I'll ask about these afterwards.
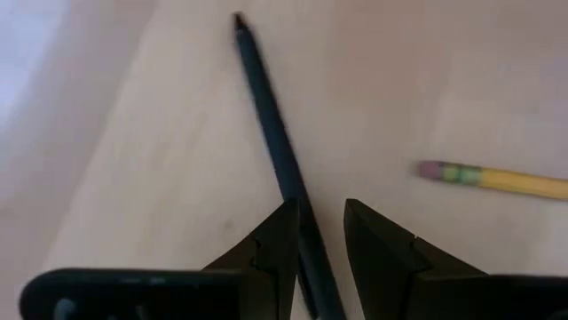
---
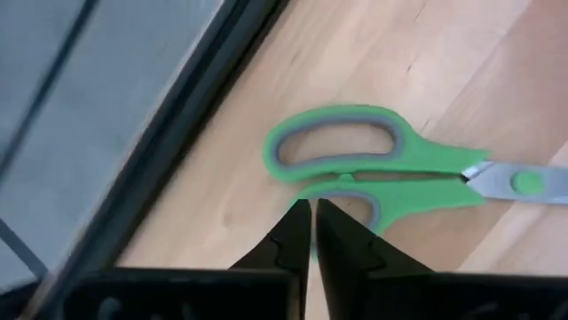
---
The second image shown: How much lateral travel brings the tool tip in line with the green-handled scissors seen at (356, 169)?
Right: 2.4 cm
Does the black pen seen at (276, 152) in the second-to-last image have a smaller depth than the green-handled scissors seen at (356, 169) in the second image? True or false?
True
